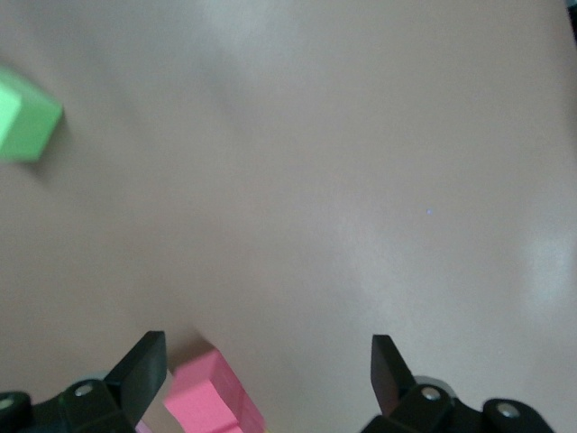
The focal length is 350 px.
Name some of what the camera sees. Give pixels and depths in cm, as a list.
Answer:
- green cube (22, 117): 30.9 cm
- red block (212, 398): 37.3 cm

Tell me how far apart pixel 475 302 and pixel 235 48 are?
407 millimetres

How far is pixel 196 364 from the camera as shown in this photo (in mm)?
416

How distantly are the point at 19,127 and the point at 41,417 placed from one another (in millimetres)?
309

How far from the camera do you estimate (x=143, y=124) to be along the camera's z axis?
0.365m

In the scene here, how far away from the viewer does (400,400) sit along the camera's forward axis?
0.344ft

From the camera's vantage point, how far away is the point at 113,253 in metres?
0.395

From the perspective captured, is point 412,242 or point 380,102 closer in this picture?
point 380,102

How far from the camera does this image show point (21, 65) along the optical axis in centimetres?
34.6

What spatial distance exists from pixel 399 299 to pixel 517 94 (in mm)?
265

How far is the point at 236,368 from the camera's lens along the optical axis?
43.8 cm

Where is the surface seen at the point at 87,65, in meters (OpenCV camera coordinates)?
(-0.205, -0.156, 0.349)

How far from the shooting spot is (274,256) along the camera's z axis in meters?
0.405

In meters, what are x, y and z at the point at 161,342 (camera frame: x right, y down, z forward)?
(-0.055, 0.052, 0.147)

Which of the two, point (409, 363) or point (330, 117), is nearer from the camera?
point (330, 117)

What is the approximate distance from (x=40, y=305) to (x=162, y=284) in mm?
146

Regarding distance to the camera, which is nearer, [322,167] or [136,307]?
[322,167]

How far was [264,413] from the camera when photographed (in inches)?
17.96
